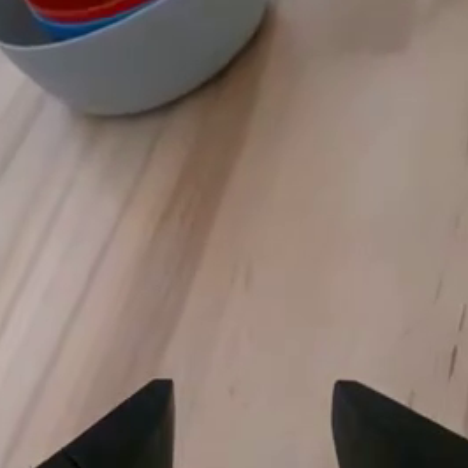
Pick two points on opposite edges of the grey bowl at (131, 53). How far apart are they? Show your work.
Actual size ≈ 11.8 cm
Opposite edges: (2, 51), (236, 51)
Apparent size = 236 - 2 = 234 px
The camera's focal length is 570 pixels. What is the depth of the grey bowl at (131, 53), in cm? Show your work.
Distance from the camera = focal length * actual size / apparent size = 570 * 11.8 / 234 = 28.7 cm
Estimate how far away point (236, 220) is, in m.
0.247
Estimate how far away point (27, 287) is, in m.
0.273
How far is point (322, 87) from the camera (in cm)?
27.1
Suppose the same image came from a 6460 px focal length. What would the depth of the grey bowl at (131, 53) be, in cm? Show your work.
Distance from the camera = focal length * actual size / apparent size = 6460 * 11.8 / 234 = 325.8 cm
